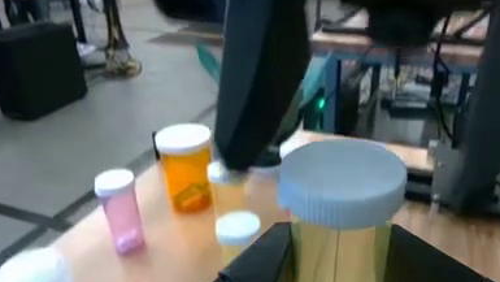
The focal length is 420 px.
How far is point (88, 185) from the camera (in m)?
2.278
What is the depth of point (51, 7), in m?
3.734
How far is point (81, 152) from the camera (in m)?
2.599
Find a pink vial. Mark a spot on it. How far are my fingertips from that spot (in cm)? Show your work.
Where the fingertips would meet: pixel (344, 244), depth ~ 11.0 cm
Pink vial: pixel (121, 209), depth ~ 30.3 cm
Ahead = object depth - fingertip depth = 30.3 - 11.0 = 19.3 cm
Right of the fingertips ~ -14.3 cm
Down from the fingertips ~ 0.9 cm
Straight-line distance = sqrt(ahead**2 + right**2 + down**2) = sqrt(19.3**2 + (-14.3)**2 + 0.9**2) = 24.0 cm
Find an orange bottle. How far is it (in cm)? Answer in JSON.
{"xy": [185, 168], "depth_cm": 35.4}
